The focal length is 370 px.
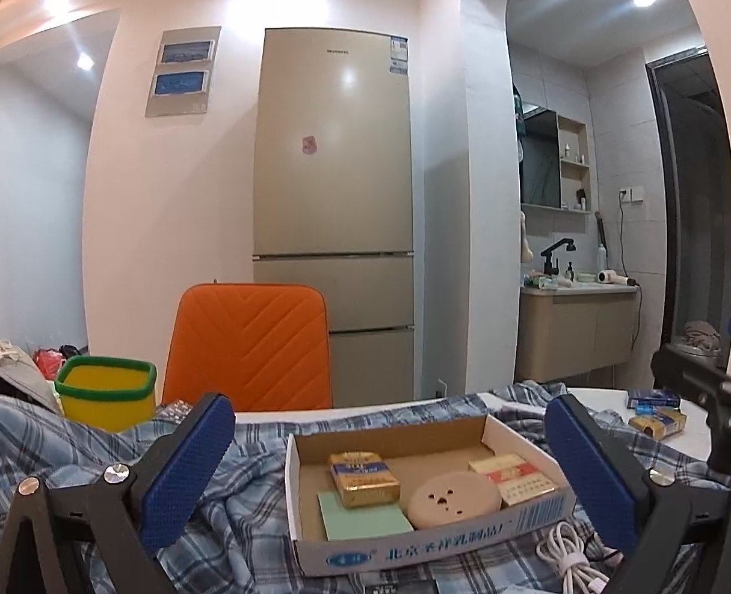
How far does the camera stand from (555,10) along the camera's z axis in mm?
1374

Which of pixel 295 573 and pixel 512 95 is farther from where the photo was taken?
pixel 512 95

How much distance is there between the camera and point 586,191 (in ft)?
6.299

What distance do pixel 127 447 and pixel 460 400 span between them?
48.1 cm

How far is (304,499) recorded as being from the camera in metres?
0.316

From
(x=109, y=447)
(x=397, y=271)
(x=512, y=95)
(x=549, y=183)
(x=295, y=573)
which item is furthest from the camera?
(x=549, y=183)

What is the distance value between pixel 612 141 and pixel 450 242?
143.8 cm

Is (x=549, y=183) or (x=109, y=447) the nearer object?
(x=109, y=447)

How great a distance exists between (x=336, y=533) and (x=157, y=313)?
1.557 meters

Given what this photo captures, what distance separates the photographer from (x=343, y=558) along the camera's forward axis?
0.697ft

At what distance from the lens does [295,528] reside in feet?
0.726

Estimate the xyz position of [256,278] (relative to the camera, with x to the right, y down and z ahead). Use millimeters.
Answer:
(-337, -54, 1104)

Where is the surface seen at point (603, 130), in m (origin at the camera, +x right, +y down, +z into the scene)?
(1.522, -1.075, 1.846)

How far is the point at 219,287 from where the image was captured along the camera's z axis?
742 millimetres

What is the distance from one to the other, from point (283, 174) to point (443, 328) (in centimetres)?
93.4

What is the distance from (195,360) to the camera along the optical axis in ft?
2.345

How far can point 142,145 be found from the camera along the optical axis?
139.2cm

